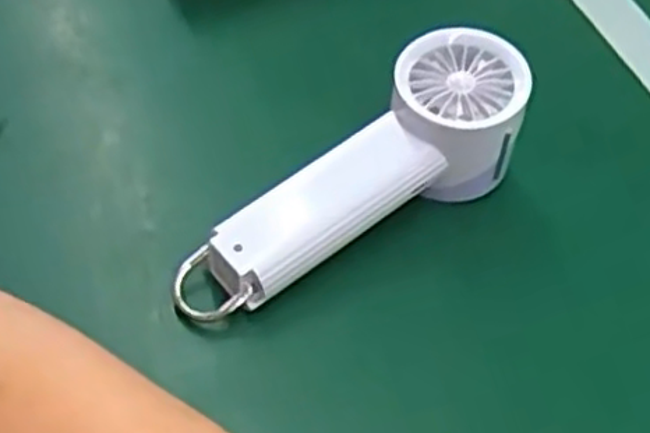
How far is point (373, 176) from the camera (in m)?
0.383
